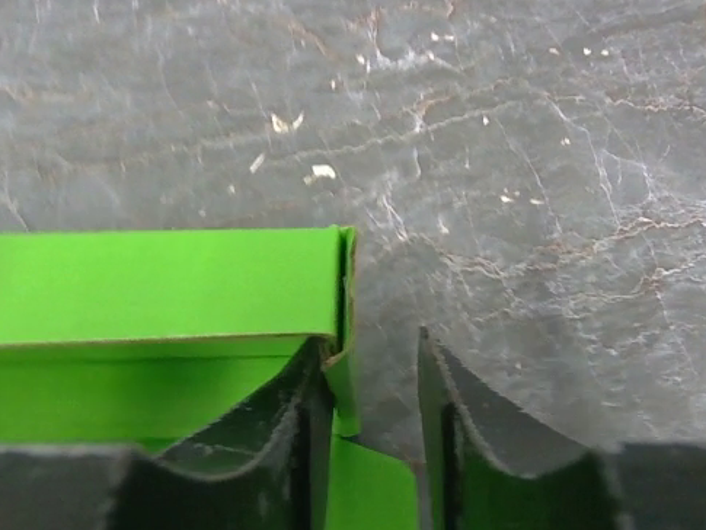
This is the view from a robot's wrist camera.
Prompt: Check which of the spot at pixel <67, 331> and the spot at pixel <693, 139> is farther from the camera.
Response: spot at pixel <693, 139>

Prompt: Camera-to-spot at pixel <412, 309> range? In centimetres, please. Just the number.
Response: 18.0

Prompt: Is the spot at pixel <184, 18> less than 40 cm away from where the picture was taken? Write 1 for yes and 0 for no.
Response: 1

